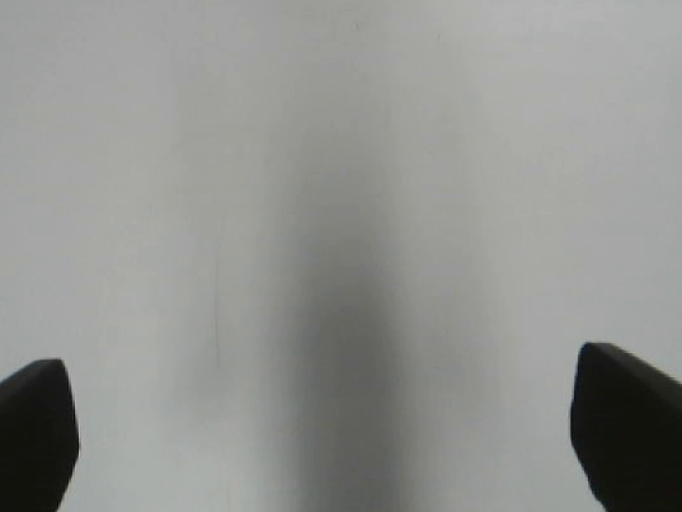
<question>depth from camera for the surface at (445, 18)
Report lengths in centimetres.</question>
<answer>36.7 cm, roughly.</answer>
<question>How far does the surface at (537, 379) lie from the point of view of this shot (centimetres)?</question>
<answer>33.6 cm.</answer>
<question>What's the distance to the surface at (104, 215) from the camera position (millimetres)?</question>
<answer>Close to 322 mm.</answer>
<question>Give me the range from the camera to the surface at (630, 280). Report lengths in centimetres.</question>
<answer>Close to 35.2 cm.</answer>
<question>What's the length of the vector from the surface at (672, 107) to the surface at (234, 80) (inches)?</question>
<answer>10.1 in or so.</answer>
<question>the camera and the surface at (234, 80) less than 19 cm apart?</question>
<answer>nope</answer>
